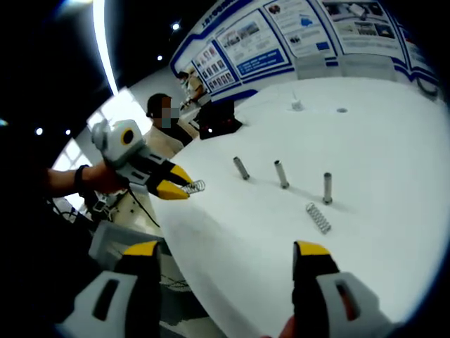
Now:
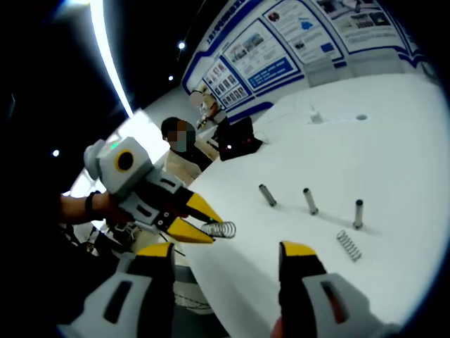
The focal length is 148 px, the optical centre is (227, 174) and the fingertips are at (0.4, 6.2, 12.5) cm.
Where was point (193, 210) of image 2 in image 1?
[174, 175]
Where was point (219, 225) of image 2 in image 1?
[193, 185]
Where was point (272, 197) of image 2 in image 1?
[246, 171]
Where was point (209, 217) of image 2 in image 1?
[187, 181]
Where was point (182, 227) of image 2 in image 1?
[167, 186]
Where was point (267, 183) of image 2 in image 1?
[241, 157]
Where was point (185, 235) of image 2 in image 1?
[169, 190]
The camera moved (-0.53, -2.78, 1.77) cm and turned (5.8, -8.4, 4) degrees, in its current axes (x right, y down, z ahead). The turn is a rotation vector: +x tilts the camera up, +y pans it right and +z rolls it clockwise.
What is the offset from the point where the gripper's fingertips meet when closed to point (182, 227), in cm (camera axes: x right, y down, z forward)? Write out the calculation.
Match in image 1: (167, 186)
Lens distortion: too large to triangulate
Depth ≈ 14.1 cm
Right of the camera ≈ -4.7 cm
Down from the camera ≈ 5.5 cm
Offset = (right, down, depth) − fingertips = (-4.7, 5.5, 14.1) − (0.4, 6.2, 12.5) = (-5.1, -0.7, 1.6) cm
Is that point where the fingertips would close? no
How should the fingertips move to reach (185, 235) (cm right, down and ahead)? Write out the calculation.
Match in image 1: (169, 190)
Lens distortion: too large to triangulate
Depth ≈ 13.6 cm
Right of the camera ≈ -4.2 cm
Down from the camera ≈ 6.2 cm
Offset = (right, down, depth) − fingertips = (-4.2, 6.2, 13.6) − (0.4, 6.2, 12.5) = (-4.6, 0.0, 1.1) cm
Is that point where the fingertips would close? maybe
